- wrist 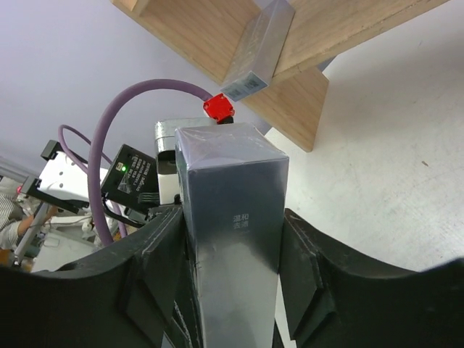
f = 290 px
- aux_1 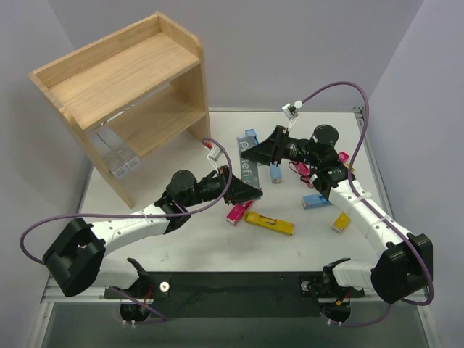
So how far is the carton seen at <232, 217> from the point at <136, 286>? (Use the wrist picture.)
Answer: Around 0.046 meters.
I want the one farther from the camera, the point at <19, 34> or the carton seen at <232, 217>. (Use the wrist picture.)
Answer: The point at <19, 34>.
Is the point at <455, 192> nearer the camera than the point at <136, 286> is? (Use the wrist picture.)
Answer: No.
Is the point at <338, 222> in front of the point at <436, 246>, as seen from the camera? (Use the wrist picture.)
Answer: No.
